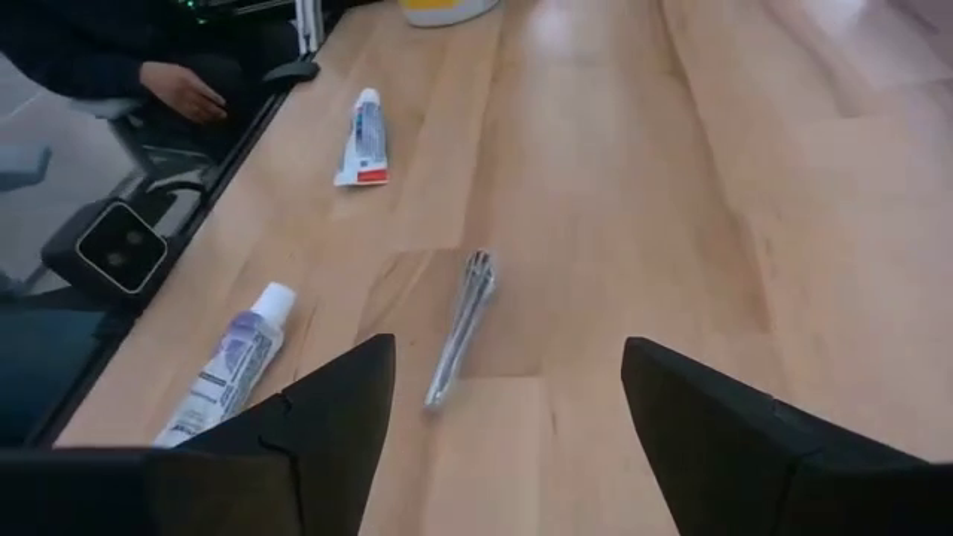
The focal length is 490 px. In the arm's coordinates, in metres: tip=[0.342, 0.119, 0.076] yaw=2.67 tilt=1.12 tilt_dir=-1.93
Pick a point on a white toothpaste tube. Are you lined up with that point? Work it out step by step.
White toothpaste tube: at (253, 340)
Going straight down, the gripper lands at: (559, 490)
Offset right in the picture ~ -0.133 m
Offset up in the picture ~ 0.071 m
Picture right, in the arm's axes = (cos(yaw), sin(yaw)) = (cos(2.67), sin(2.67)) = (-0.891, 0.454)
Picture up, in the arm's axes = (-sin(yaw), cos(yaw)) = (-0.454, -0.891)
Move = offset right * picture right + offset up * picture up = -0.133 * (-0.891, 0.454) + 0.071 * (-0.454, -0.891) = (0.086, -0.124) m
Target = tip + move = (0.342, 0.119) + (0.086, -0.124) = (0.428, -0.005) m
Distance to move = sqrt(0.086**2 + (-0.124)**2) = 0.151 m
Lined up (within 0.02 m)? 0.151 >= 0.02, so no
